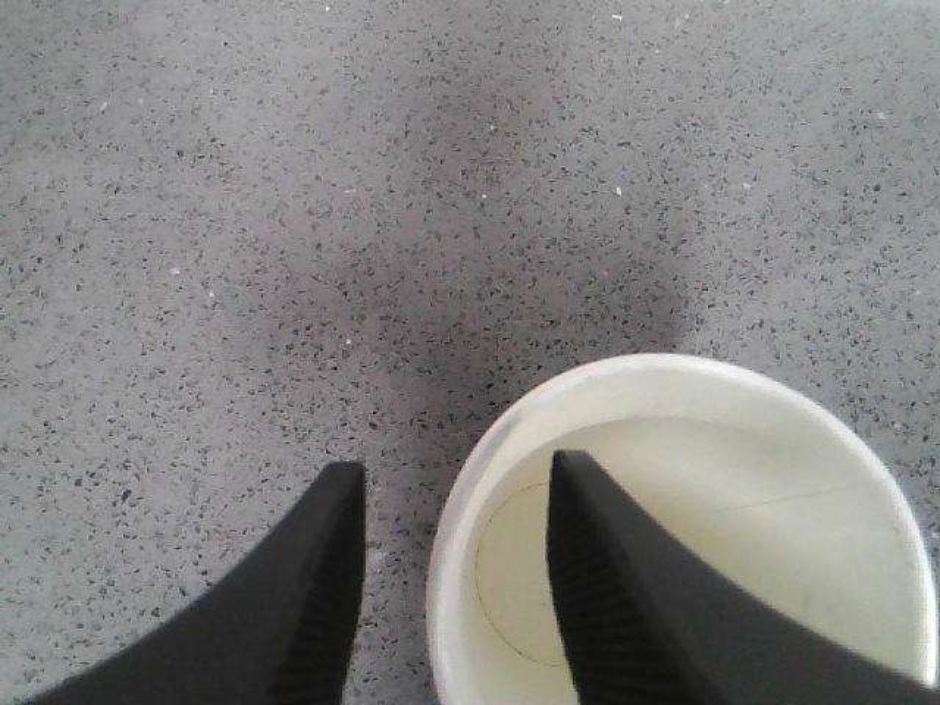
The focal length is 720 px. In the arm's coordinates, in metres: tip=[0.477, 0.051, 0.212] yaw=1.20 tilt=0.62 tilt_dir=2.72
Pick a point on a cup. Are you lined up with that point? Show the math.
Cup: at (739, 463)
Spot straight below the gripper: (452, 501)
Error right in the image: about 0.064 m
Error up in the image: about 0.009 m
Image right, in the arm's axes = (cos(yaw), sin(yaw)) = (cos(1.20), sin(1.20)) = (0.362, 0.932)
Image up, in the arm's axes = (-sin(yaw), cos(yaw)) = (-0.932, 0.362)
Move = error right * image right + error up * image up = 0.064 * (0.362, 0.932) + 0.009 * (-0.932, 0.362) = (0.015, 0.063) m
Goal = tip + move = (0.477, 0.051) + (0.015, 0.063) = (0.492, 0.114) m
Length of the move = sqrt(0.015^2 + 0.063^2) = 0.065 m
Lined up (within 0.02 m)? 0.065 >= 0.02, so no
